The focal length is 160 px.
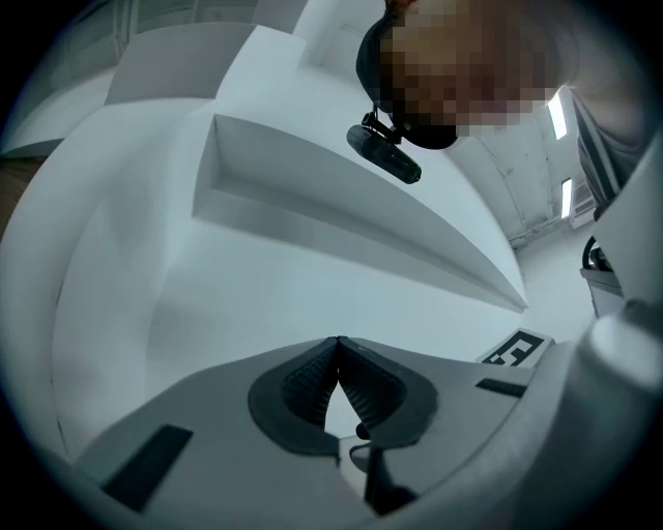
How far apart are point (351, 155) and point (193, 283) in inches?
15.77

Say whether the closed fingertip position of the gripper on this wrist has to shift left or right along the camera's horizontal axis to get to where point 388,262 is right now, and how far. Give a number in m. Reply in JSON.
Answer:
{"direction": "right", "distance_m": 0.161}

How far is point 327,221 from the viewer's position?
1.323ft

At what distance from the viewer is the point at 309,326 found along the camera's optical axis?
297 millimetres

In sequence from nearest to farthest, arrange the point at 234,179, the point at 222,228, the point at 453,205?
the point at 222,228, the point at 234,179, the point at 453,205

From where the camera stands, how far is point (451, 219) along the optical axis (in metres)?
0.440

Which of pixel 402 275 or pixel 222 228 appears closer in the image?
pixel 222 228

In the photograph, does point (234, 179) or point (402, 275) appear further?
point (402, 275)

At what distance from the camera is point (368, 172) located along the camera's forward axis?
0.308 metres

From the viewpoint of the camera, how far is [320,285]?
33.8 cm

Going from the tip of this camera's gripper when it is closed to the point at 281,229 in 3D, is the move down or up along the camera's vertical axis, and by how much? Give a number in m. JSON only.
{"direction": "up", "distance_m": 0.127}

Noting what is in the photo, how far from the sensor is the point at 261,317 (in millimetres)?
264

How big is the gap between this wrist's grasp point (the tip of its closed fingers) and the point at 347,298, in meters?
0.249

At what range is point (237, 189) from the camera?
31.7 centimetres

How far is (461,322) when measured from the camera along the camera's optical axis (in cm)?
56.4

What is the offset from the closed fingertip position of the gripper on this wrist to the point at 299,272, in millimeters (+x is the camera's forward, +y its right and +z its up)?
(216, -79, 30)

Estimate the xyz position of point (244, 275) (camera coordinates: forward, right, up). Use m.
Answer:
(0.274, -0.169, -0.027)

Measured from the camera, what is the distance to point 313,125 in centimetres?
27.7

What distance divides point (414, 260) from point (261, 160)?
0.554 metres

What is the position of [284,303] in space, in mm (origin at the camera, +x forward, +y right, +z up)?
(291, -96, -83)

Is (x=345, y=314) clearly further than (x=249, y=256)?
Yes

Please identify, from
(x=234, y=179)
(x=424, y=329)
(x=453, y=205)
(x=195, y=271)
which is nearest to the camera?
(x=195, y=271)

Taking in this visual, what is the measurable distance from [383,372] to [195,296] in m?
0.312

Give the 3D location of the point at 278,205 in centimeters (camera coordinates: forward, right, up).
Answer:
(35.3, -13.4, 13.7)

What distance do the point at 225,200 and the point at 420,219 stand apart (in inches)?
20.59

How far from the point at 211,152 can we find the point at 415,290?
0.658 m

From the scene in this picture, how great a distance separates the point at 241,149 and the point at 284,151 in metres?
0.097
